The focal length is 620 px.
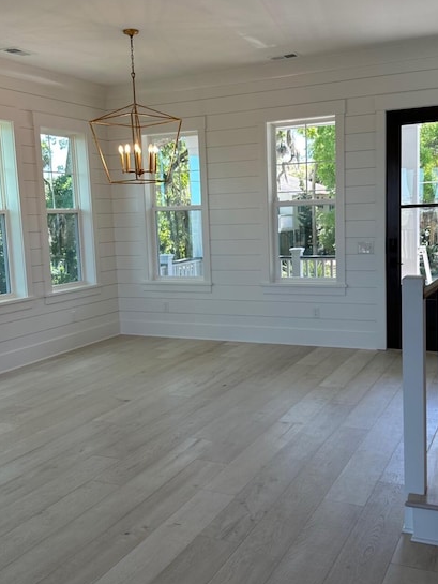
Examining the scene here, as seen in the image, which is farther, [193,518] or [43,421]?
[43,421]

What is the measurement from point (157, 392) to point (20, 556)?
91.5 inches

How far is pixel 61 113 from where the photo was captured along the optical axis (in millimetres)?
6376

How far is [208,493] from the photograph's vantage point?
10.1ft

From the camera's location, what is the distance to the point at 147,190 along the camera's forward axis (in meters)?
7.01

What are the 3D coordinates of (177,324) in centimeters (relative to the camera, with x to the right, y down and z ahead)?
(-47, 37, 704)

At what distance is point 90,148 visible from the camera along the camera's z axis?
681 cm

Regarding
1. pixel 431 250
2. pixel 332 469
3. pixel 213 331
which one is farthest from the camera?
pixel 213 331

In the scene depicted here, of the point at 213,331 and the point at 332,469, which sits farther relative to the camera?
the point at 213,331

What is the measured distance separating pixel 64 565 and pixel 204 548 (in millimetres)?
563

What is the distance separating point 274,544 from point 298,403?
192cm

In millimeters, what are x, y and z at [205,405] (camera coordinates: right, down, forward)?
(-100, 820, 4472)

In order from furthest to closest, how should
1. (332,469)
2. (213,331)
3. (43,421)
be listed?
(213,331)
(43,421)
(332,469)

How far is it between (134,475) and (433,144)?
4.09 m

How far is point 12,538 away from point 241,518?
39.9 inches

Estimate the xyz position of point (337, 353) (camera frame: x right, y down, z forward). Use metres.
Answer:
(1.15, 0.59, 5.97)

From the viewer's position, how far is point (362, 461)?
338cm

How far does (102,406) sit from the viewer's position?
180 inches

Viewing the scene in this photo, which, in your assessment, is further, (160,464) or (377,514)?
(160,464)

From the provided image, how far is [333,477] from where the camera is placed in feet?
10.5

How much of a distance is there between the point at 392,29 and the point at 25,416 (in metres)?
4.24

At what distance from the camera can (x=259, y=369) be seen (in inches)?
216

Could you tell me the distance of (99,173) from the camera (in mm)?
6970
